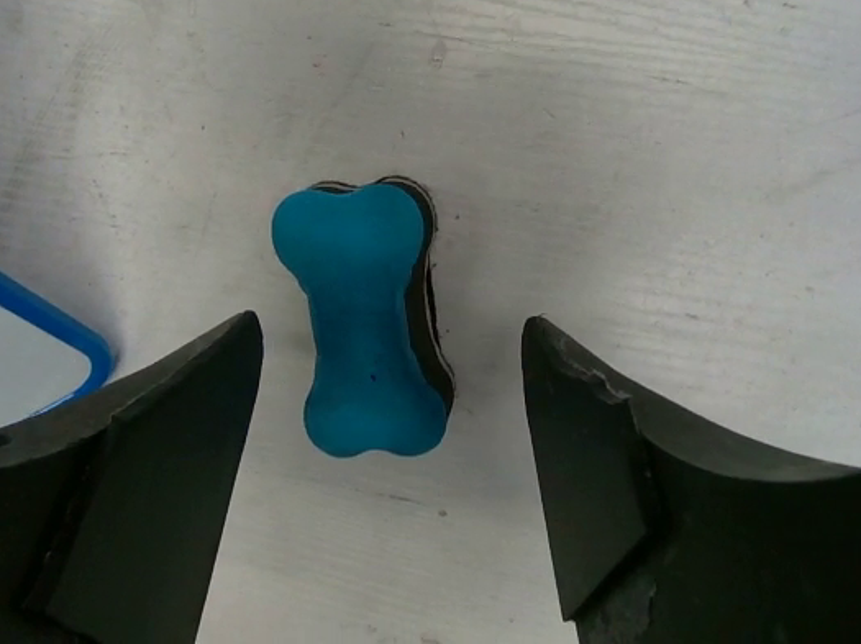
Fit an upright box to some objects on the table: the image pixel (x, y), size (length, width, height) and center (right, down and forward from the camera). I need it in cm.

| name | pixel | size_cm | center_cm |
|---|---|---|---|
| blue bone-shaped eraser | [382, 380] | [7.1, 3.9, 2.1] | [-1.5, -0.2, 17.1] |

